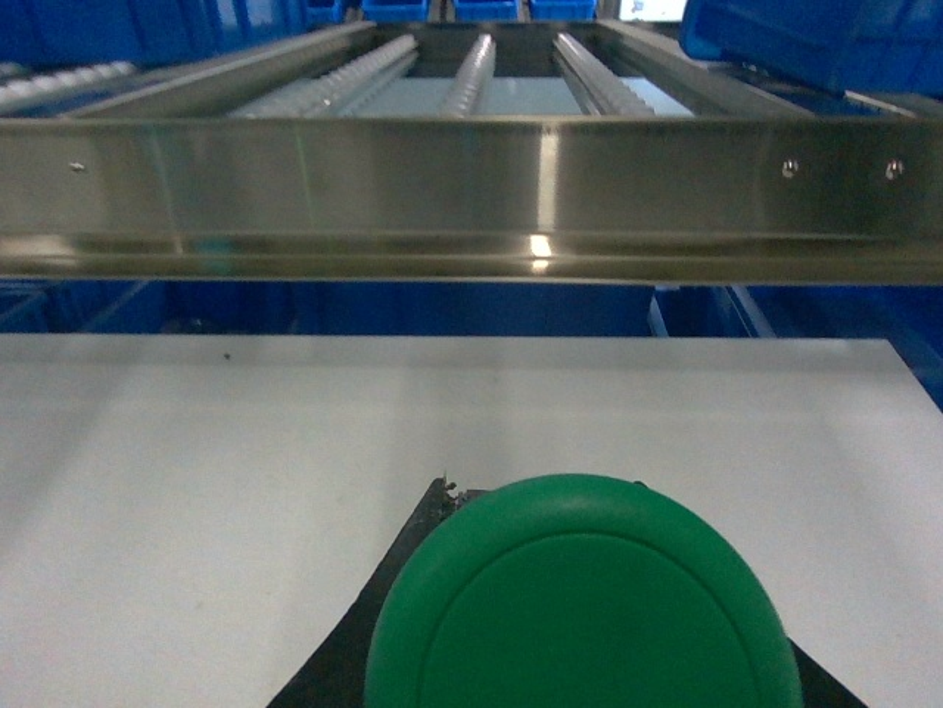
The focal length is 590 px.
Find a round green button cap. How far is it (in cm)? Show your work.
Position in the image: (570, 590)
Edge pixels: (392, 591), (762, 591)
Apparent size = 762 - 392 = 370 px
Real size ≈ 4.0 cm
Depth = focal length · real size / apparent size = 590 · 4.0 / 370 = 6.4 cm
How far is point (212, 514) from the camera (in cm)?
34.9
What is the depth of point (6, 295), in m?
1.034
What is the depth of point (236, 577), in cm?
31.9
